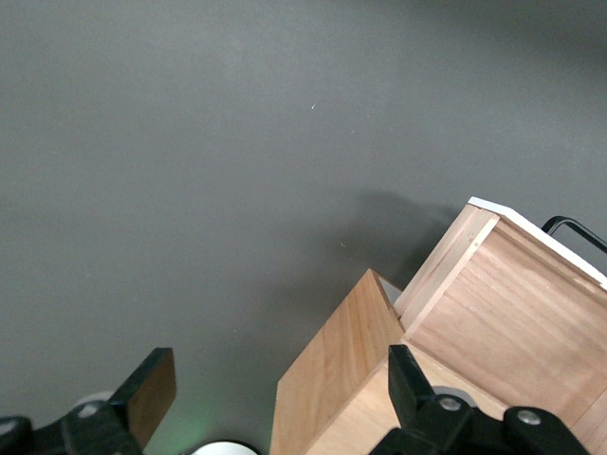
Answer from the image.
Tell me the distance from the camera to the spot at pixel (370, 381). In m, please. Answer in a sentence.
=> It's roughly 0.382 meters from the lens.
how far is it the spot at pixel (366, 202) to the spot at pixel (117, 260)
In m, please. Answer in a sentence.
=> It comes to 0.395 meters.
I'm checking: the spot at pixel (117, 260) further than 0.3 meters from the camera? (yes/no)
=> Yes
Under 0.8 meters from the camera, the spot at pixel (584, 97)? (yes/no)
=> Yes
